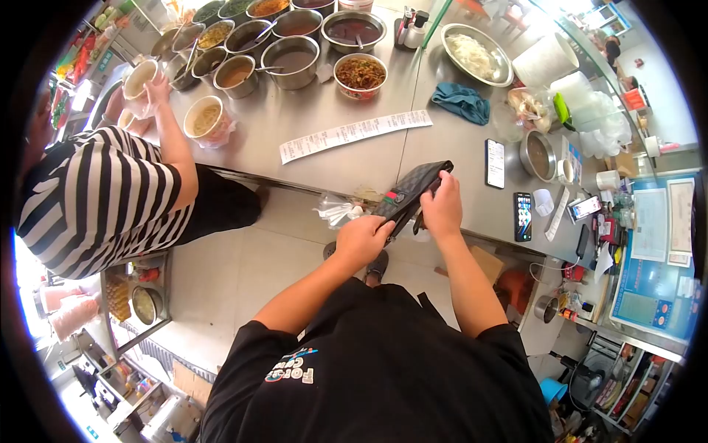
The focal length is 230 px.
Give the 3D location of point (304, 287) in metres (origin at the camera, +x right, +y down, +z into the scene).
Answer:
(-0.094, 0.099, 0.361)

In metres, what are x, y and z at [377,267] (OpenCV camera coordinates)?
(0.091, 0.220, 1.252)

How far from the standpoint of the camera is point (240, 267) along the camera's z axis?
1278 mm

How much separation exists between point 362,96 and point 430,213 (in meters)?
0.377

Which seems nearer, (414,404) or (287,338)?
(414,404)

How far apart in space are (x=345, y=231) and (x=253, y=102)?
0.555m

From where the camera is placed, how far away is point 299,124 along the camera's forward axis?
665 mm

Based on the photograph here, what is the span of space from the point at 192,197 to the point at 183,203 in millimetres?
33

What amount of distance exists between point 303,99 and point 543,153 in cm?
86.6

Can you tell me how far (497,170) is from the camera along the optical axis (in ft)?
1.998

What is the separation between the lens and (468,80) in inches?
26.30

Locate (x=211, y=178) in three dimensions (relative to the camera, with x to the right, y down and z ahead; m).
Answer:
(-0.714, -0.232, 0.896)

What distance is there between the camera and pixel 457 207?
1.365 ft

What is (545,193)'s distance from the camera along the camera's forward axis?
0.596m

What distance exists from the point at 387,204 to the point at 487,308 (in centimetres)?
30.4

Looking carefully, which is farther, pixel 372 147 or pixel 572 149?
pixel 572 149

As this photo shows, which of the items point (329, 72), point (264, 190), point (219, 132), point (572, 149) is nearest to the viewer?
point (219, 132)

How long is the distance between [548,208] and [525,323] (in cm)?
71.8

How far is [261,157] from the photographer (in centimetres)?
69.3

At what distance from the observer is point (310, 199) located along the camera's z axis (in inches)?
52.91

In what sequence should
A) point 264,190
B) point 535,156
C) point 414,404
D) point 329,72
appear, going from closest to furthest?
point 414,404
point 329,72
point 535,156
point 264,190

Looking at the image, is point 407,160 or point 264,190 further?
point 264,190

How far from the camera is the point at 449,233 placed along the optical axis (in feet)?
1.324
